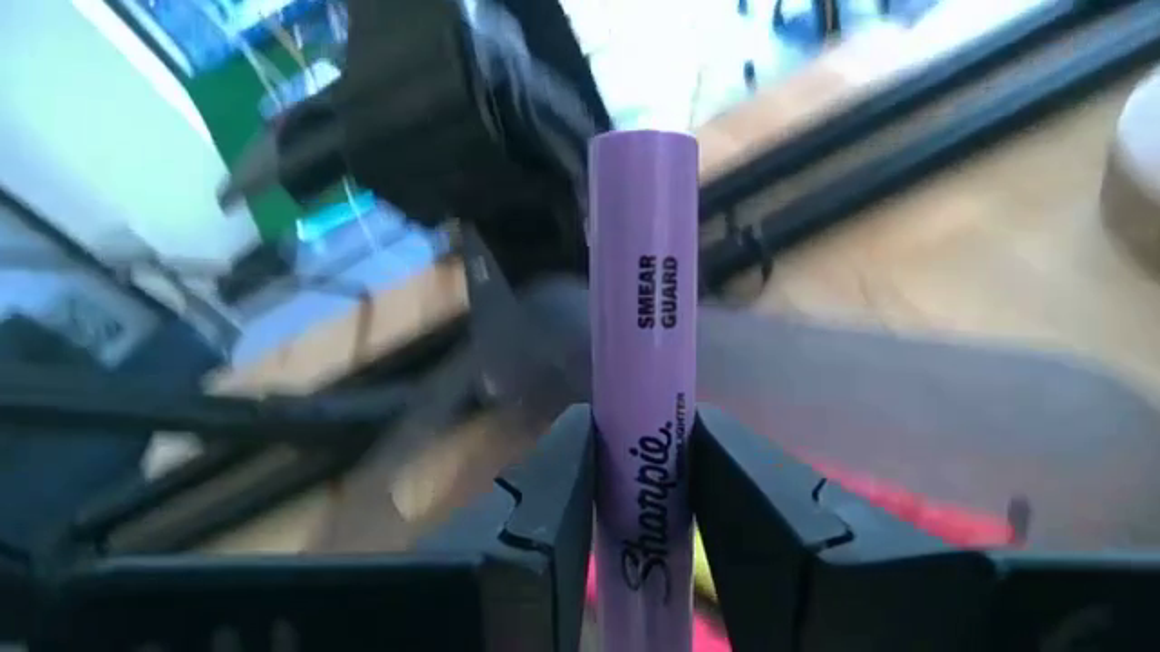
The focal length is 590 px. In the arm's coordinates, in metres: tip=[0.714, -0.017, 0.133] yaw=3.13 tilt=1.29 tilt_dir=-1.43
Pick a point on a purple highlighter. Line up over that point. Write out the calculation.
Purple highlighter: pixel (642, 345)
Where the gripper would land: (647, 427)
Gap right in the image ≈ 0.008 m
Gap up in the image ≈ -0.006 m, after correcting for the viewing angle (in raw pixels, the point is above the landing spot)
Image right, in the arm's axes = (cos(yaw), sin(yaw)) = (cos(3.13), sin(3.13)) = (-1.000, 0.012)
Image up, in the arm's axes = (-sin(yaw), cos(yaw)) = (-0.012, -1.000)
Move = gap right × image right + gap up × image up = 0.008 × (-1.000, 0.012) + (-0.006) × (-0.012, -1.000) = (-0.008, 0.006) m
New position = tip + move = (0.714, -0.017) + (-0.008, 0.006) = (0.706, -0.011) m
Distance to move = √((-0.008)² + 0.006²) = 0.010 m
Lined up before the move (within 0.02 m)? 0.010 < 0.02, so yes
